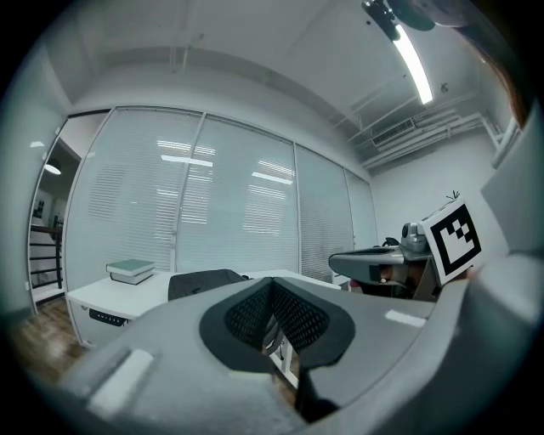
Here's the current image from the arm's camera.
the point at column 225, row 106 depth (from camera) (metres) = 1.198
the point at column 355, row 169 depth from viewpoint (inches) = 87.2
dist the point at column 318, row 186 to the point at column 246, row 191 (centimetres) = 96.6
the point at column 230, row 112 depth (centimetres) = 121.2
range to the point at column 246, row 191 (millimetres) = 1131
